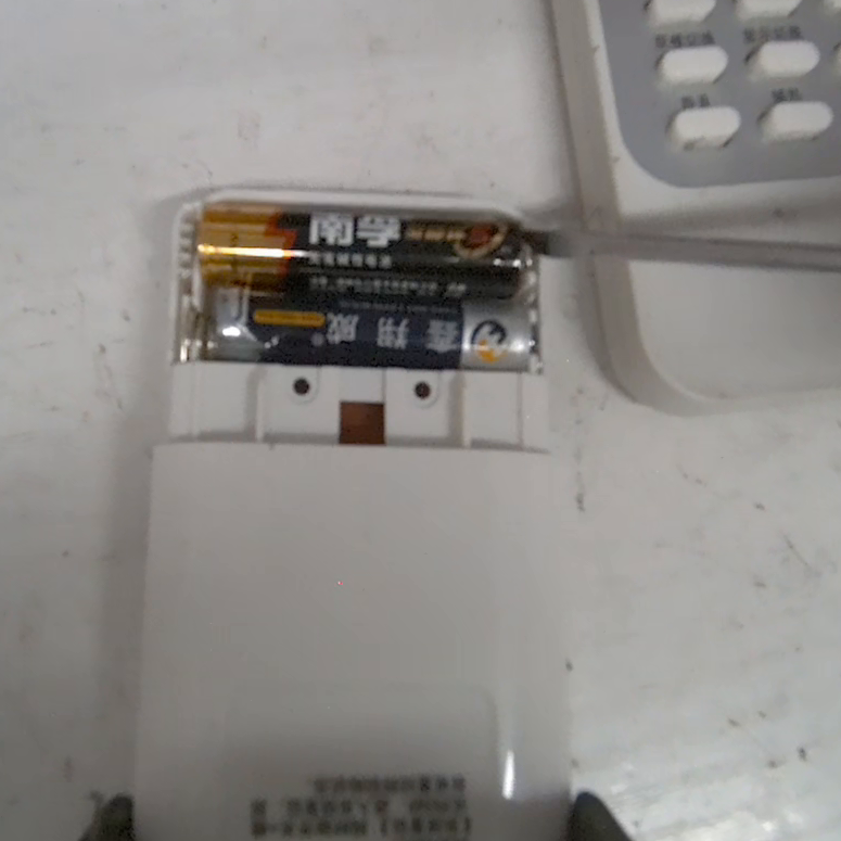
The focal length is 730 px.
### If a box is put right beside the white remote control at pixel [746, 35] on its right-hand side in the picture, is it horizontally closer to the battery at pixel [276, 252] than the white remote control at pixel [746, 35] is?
no

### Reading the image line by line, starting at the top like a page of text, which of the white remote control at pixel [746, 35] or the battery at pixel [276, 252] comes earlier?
the white remote control

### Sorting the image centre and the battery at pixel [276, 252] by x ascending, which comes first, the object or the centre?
the object

